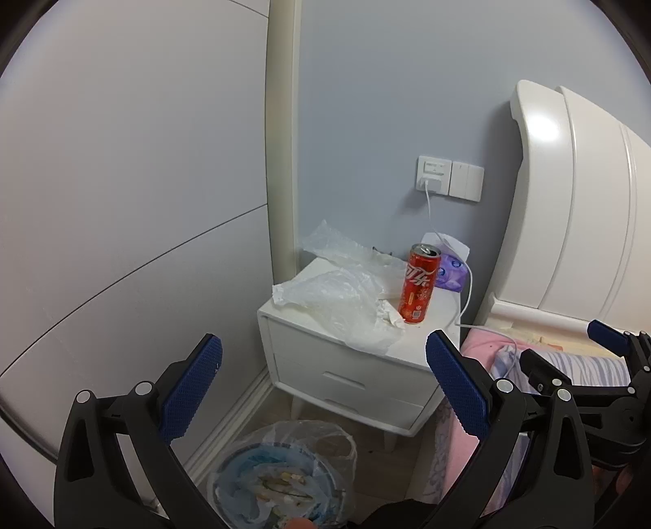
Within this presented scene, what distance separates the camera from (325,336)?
1.414ft

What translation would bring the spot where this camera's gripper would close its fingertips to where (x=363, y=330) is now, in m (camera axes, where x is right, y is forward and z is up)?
(0.071, 0.296, -0.078)

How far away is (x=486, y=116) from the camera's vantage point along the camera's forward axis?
1.386 ft

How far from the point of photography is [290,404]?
0.83 meters

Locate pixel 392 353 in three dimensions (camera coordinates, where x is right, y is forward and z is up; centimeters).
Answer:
(11.7, 39.0, -14.6)

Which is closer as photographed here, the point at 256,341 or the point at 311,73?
the point at 311,73

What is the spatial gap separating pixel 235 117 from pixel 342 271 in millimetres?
421

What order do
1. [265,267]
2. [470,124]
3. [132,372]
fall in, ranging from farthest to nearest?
1. [265,267]
2. [470,124]
3. [132,372]

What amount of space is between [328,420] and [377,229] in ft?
2.19

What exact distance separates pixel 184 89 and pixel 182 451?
2.897 feet

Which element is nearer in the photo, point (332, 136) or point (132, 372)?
point (132, 372)

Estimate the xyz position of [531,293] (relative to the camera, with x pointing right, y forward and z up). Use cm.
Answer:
(45.7, 40.7, -6.2)

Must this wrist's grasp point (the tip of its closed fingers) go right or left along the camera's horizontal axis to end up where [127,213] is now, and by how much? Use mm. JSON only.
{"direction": "left", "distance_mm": 319}

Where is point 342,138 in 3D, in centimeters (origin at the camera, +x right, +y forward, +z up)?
(5.3, 60.2, 33.3)

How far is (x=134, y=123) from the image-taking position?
26.9 centimetres

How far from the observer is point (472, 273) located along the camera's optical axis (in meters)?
0.61

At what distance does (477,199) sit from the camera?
20.41 inches

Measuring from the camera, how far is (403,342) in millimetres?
413

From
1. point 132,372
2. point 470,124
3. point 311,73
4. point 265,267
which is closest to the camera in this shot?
point 132,372

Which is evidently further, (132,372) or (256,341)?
(256,341)

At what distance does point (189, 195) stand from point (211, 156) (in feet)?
0.32

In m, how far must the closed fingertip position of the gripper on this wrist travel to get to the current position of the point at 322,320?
0.32

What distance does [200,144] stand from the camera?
0.42m

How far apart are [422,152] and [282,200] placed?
0.41m

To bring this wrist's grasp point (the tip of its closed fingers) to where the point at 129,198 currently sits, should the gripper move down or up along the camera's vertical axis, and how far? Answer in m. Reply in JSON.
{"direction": "up", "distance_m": 0.144}

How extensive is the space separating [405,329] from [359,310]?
90 mm

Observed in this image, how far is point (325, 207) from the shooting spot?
0.71 meters
